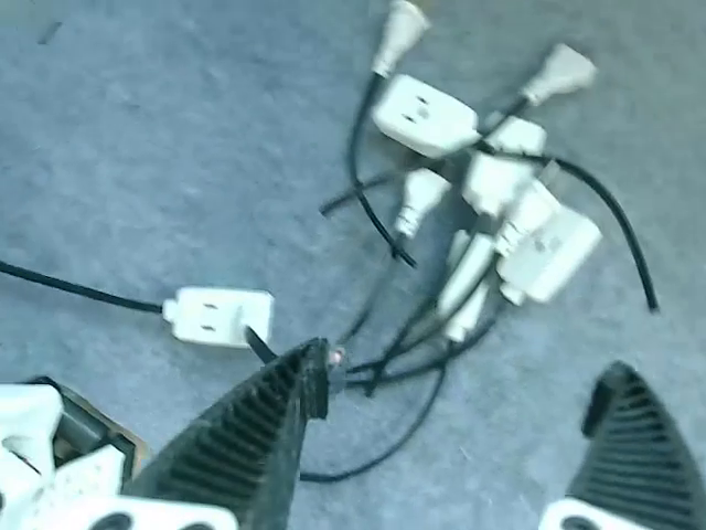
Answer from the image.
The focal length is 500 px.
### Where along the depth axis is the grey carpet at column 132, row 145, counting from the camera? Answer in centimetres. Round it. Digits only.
29

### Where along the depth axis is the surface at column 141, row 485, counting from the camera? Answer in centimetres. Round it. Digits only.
8

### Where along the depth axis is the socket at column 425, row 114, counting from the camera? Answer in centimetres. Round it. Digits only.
27

